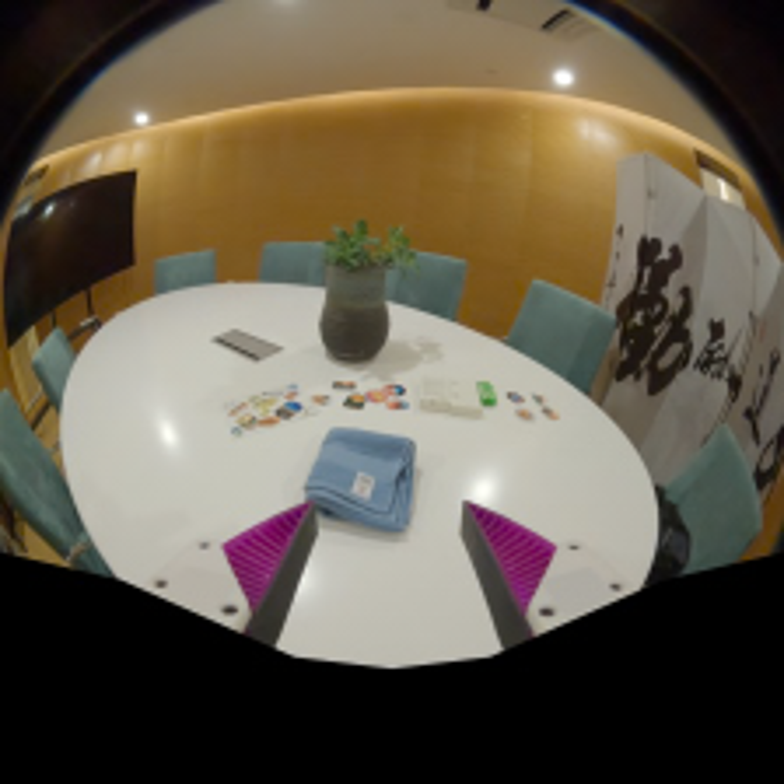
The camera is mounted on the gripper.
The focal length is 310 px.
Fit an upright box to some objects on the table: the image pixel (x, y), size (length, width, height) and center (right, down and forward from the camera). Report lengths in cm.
- folded blue towel: [365, 477]; [16.6, 15.6, 5.9]; [-4.5, 14.5, 49.1] cm

